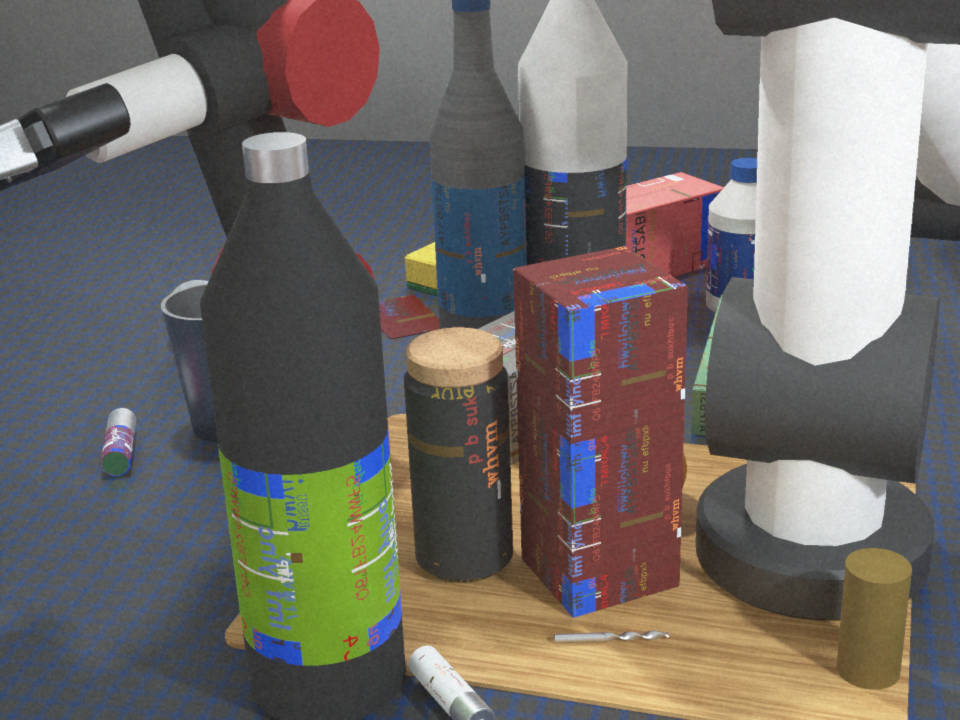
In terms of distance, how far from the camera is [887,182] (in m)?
0.732

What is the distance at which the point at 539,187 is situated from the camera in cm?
114.5

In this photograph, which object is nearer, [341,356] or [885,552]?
[341,356]

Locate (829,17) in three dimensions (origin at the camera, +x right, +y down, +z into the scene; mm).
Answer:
(170, -167, 687)

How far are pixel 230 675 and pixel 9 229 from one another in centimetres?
87.2

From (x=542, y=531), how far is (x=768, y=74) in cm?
30.2

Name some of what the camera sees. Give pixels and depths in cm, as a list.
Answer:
- card [406,317]: 126.6 cm

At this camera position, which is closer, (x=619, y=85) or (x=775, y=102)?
(x=775, y=102)

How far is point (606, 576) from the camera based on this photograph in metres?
0.836

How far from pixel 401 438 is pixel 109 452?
0.694 ft

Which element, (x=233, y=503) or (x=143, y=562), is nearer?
(x=233, y=503)

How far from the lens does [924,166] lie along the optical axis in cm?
91.6

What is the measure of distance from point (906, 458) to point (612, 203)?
0.430 m

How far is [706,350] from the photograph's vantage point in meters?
1.090

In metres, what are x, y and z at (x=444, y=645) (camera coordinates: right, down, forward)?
(-0.021, 0.166, 0.819)

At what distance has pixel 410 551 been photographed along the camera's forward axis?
912 mm

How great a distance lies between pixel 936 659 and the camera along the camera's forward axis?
795mm

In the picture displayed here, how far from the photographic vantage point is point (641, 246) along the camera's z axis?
1295 millimetres
